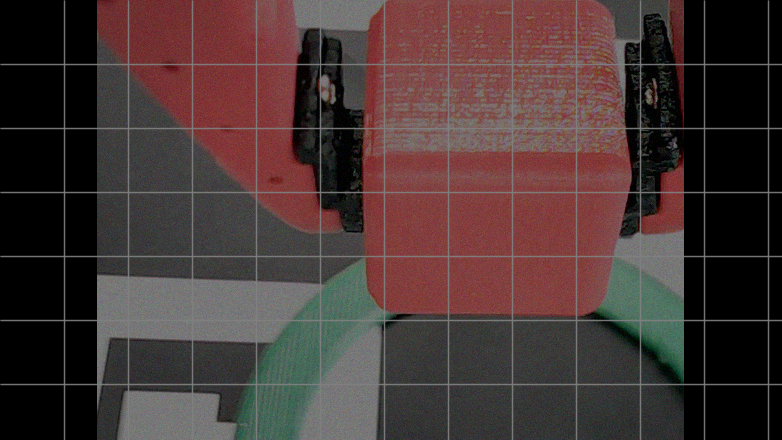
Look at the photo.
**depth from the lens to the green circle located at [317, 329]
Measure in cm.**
11.5

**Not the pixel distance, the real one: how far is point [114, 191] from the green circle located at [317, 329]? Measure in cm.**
5.4

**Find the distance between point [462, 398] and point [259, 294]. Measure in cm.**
4.4

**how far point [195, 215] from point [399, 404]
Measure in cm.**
5.6

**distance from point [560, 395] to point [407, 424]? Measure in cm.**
2.9

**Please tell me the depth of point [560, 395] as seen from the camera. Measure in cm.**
11.1

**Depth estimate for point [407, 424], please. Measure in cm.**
10.9

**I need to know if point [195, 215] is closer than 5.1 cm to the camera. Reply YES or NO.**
NO

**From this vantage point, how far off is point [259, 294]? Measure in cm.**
11.8

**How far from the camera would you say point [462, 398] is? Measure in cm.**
11.0

